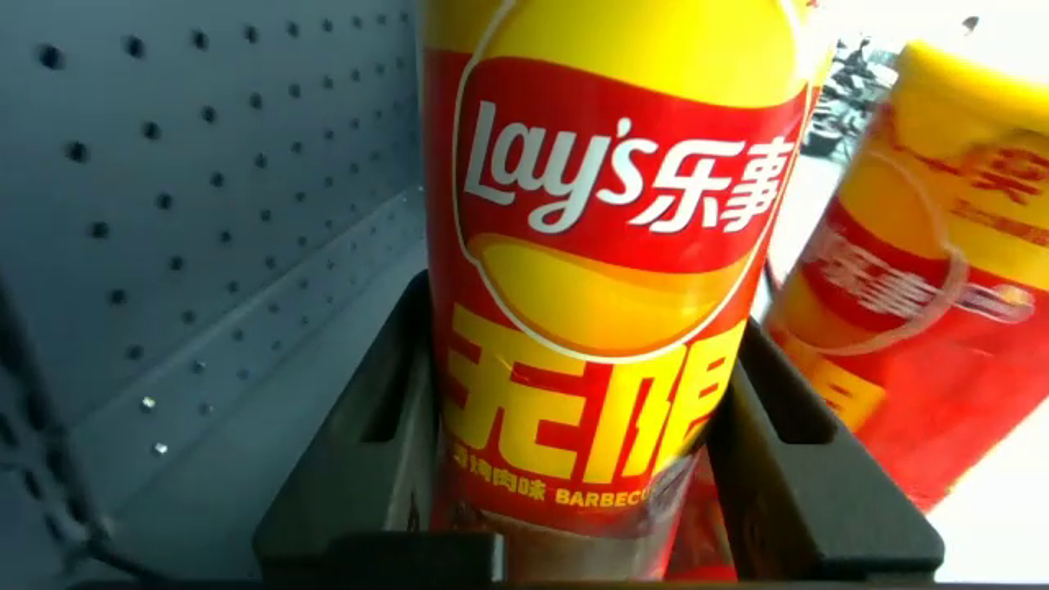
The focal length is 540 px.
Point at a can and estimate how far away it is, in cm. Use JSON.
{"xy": [617, 107], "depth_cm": 5.9}
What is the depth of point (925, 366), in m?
0.127
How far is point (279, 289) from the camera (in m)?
0.287
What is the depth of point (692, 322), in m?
0.074
